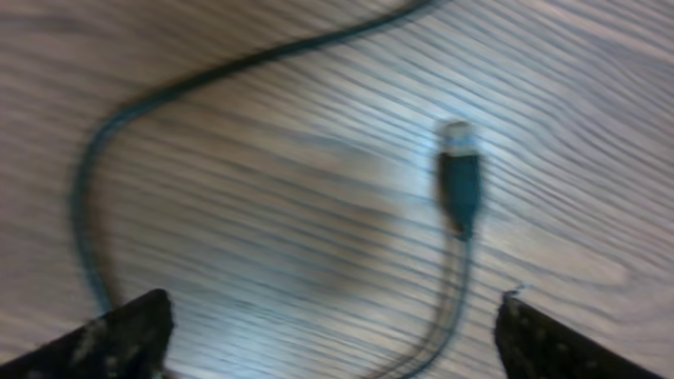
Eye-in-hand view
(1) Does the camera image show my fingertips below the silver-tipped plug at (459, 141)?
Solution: yes
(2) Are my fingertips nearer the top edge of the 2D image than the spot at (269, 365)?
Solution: yes
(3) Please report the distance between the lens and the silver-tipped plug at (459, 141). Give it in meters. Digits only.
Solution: 0.146
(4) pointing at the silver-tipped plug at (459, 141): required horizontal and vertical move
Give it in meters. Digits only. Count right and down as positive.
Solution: [0.053, -0.027]
